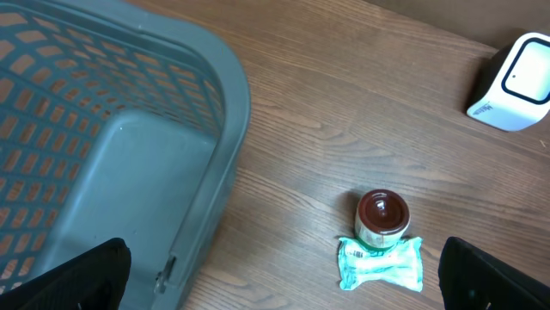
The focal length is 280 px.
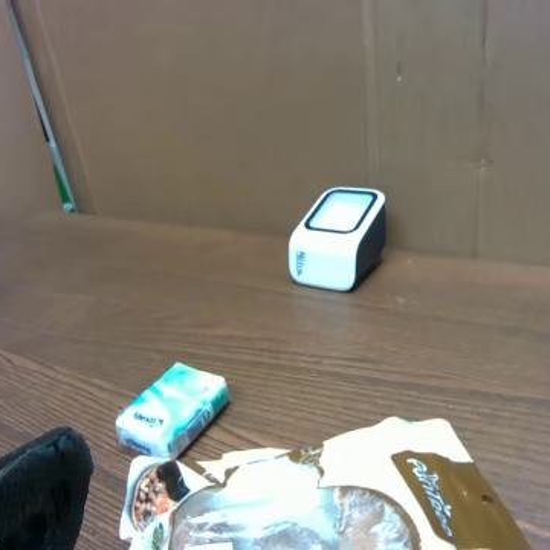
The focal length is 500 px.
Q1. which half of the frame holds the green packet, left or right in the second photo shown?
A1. left

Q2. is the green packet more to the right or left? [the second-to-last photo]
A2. right

